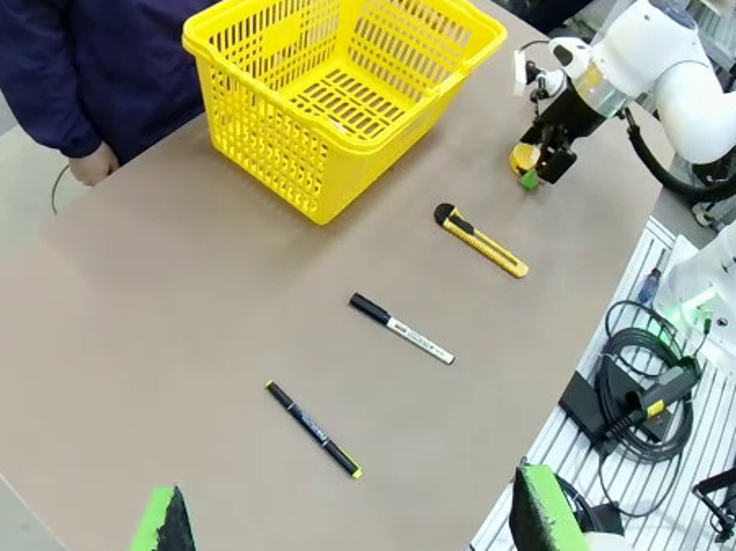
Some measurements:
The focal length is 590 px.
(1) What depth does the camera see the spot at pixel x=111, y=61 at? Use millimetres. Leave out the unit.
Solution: 691
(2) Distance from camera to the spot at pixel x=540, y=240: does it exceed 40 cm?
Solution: Yes.
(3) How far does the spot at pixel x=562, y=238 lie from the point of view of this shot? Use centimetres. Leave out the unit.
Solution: 82.1
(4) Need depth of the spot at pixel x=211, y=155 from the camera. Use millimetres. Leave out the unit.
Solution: 731
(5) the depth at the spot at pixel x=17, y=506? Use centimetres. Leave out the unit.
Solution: 119.5
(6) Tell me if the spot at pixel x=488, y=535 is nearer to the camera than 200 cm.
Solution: Yes.
